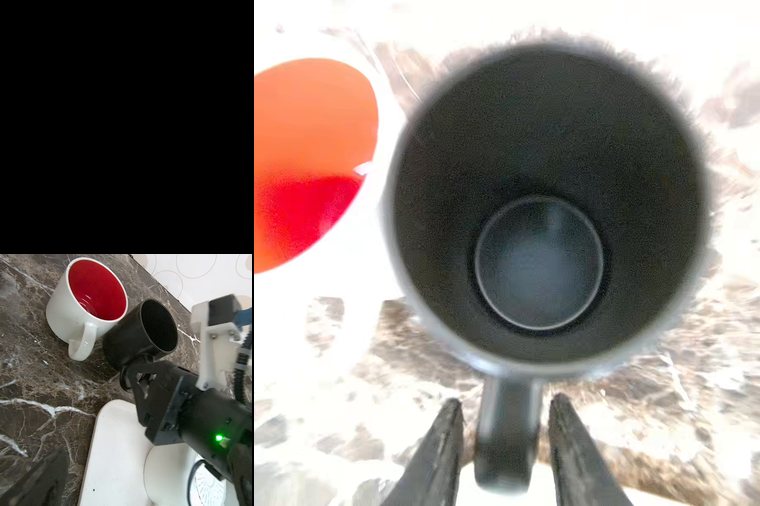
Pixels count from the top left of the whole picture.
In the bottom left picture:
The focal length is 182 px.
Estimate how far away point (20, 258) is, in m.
0.255
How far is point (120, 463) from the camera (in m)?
0.250
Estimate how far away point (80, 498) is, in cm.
19.8
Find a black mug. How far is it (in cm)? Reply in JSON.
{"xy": [138, 334], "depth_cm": 23.4}
